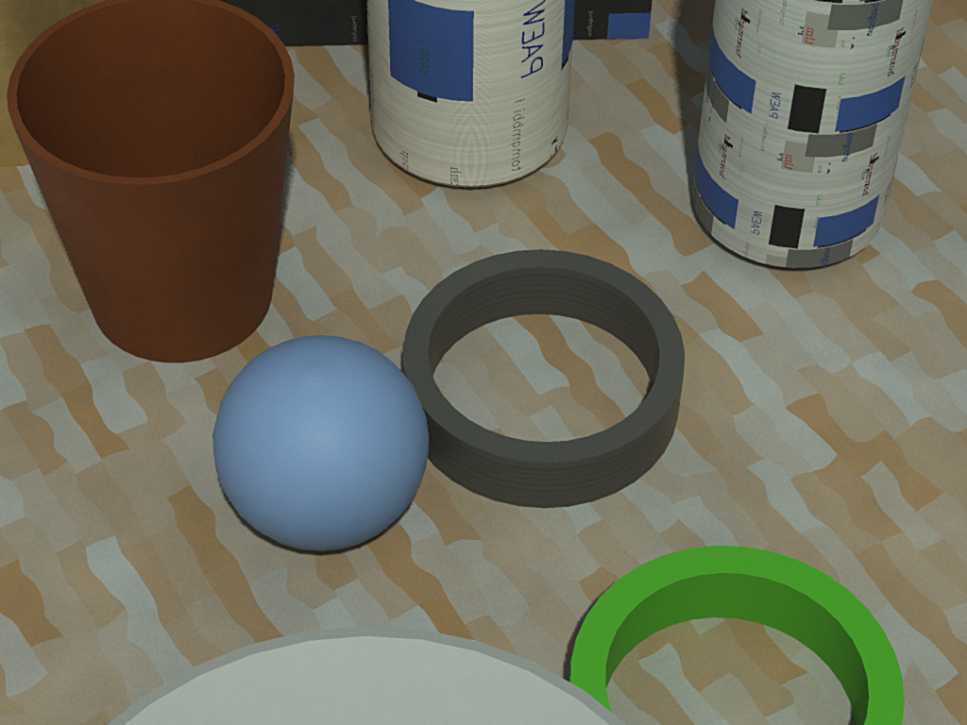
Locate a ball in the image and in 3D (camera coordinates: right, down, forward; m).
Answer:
(320, 443), at (-0.048, 0.024, 0.611)

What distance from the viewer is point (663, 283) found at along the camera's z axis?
28.96 inches

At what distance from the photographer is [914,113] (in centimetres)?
79.5

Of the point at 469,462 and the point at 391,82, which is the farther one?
the point at 391,82

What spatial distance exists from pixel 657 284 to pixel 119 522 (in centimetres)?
20.7

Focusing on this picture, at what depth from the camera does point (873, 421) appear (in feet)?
2.282

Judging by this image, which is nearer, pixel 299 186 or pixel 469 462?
pixel 469 462

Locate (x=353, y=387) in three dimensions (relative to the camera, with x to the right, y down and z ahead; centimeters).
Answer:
(-3.9, 0.7, 61.9)

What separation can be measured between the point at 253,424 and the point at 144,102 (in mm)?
148

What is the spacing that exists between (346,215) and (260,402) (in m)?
0.153

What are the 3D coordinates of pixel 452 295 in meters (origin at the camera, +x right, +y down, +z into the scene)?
(-0.010, -0.023, 0.698)

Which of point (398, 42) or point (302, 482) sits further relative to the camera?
point (398, 42)

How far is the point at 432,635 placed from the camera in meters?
0.526

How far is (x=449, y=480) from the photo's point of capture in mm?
677

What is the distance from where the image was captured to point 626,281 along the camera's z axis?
703 mm

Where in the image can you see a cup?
[153, 119]

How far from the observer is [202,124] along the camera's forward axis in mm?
714

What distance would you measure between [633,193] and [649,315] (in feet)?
0.280

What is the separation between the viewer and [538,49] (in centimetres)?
72.1
